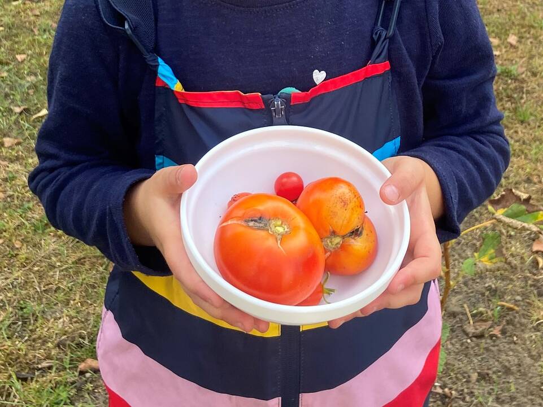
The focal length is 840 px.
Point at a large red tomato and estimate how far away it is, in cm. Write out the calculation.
Pixel: (269, 250)
Edge pixels: (228, 209), (312, 290)
Apparent size = √((312 − 228)² + (290 − 209)²) = 117 px
True size ≈ 7.8 cm
Distance = focal length × true size / apparent size = 840 × 7.8 / 117 = 56.0 cm
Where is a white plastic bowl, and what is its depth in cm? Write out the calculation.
Pixel: (260, 175)
Edge pixels: (199, 175), (404, 254)
Apparent size = √((404 − 199)² + (254 − 175)²) = 220 px
True size ≈ 16.3 cm
Distance = focal length × true size / apparent size = 840 × 16.3 / 220 = 62.2 cm
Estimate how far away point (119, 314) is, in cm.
76.9
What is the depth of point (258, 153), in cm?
63.4
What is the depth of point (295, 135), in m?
0.635
